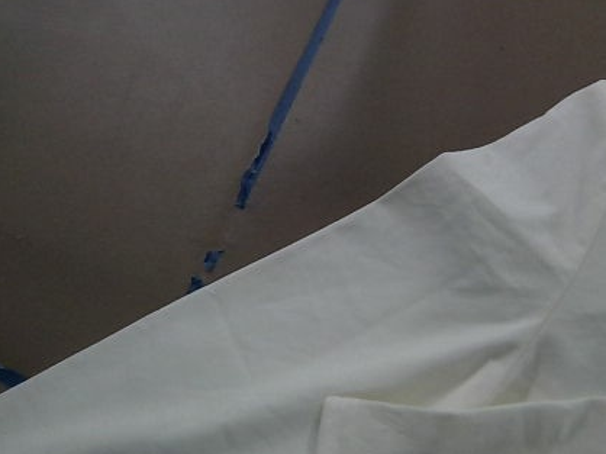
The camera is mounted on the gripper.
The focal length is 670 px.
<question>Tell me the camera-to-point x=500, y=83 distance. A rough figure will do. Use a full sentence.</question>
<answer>From where the picture was taken, point x=500, y=83 is about 388 mm away.</answer>
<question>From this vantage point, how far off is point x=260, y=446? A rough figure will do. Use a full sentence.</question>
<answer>From the viewpoint of this photo, point x=260, y=446 is 347 mm away.</answer>
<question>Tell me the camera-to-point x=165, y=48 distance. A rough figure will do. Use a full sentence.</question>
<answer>The range from the camera to point x=165, y=48 is 484 mm.</answer>
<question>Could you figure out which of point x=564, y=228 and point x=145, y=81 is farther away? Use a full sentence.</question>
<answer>Of point x=564, y=228 and point x=145, y=81, the more remote from the camera is point x=145, y=81.</answer>
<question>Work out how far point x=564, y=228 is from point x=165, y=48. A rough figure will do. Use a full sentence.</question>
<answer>Measured in 3D, the distance from point x=564, y=228 to point x=165, y=48 is 303 mm.</answer>
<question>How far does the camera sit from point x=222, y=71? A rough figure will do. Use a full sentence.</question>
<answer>Along the camera's viewing axis, point x=222, y=71 is 459 mm out.</answer>
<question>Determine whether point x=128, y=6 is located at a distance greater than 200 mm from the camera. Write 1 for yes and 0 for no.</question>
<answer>1</answer>
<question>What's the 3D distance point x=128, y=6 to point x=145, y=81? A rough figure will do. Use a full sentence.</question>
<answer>The distance of point x=128, y=6 from point x=145, y=81 is about 79 mm.</answer>
